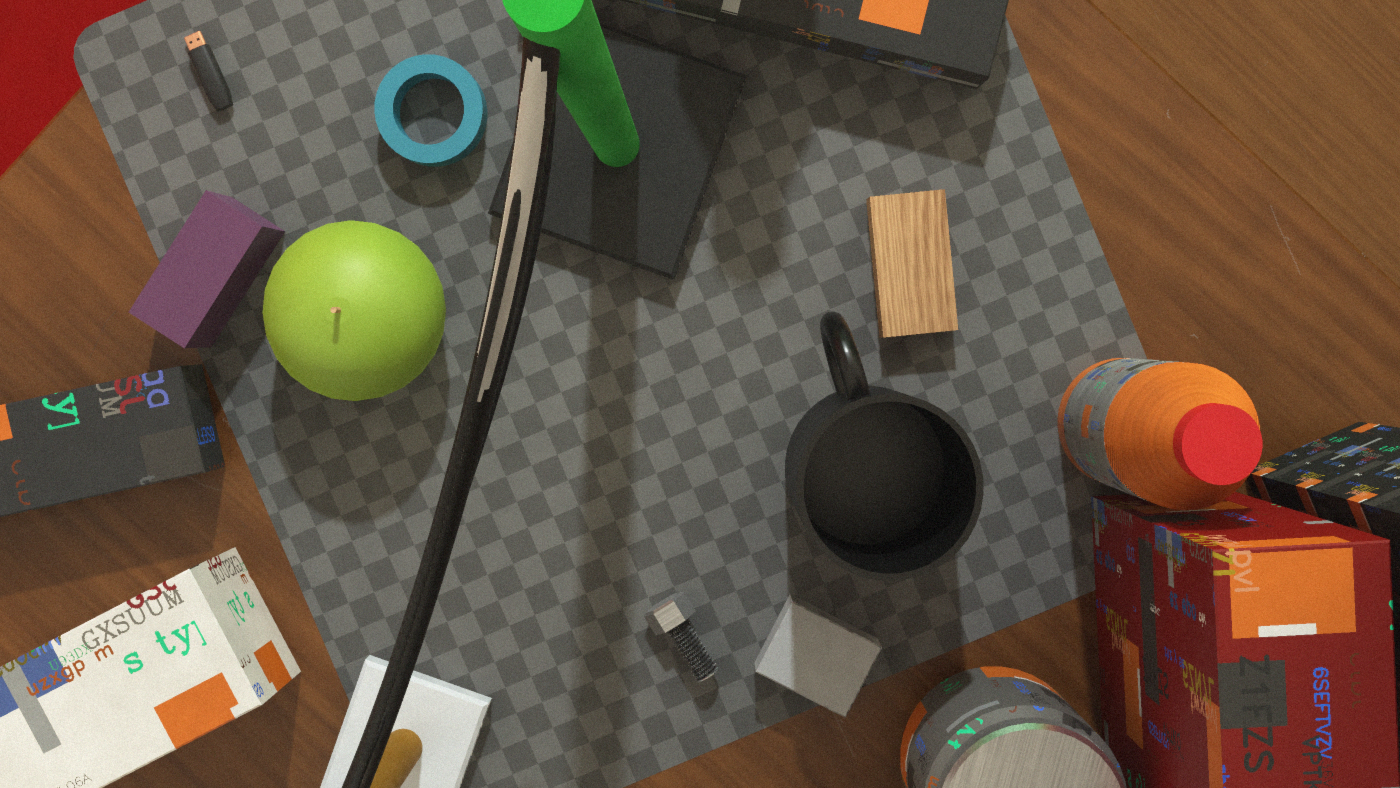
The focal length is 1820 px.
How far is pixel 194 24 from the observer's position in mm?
833

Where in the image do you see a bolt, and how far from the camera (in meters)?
(681, 633), 0.829 meters

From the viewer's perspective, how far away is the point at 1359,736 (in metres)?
0.64

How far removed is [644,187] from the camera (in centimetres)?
82.0

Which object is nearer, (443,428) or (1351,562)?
(1351,562)

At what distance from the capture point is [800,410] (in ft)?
2.75

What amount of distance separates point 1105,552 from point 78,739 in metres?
0.45

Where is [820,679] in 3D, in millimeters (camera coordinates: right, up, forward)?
(54, -129, 819)

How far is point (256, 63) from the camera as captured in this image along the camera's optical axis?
83.3 centimetres

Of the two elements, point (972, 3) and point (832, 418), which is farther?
point (972, 3)

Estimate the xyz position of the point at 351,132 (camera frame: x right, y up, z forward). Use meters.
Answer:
(-0.160, 0.120, 0.834)

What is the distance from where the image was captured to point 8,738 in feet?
2.52

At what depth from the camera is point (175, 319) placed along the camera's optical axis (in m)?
0.79

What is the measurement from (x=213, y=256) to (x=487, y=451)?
5.93 inches

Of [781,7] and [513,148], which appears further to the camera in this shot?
[781,7]

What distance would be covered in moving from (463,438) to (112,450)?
0.854ft

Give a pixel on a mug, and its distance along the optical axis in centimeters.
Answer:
(880, 473), 83.6 centimeters

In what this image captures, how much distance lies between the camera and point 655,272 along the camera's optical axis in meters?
0.82

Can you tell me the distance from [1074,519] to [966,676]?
8.9cm
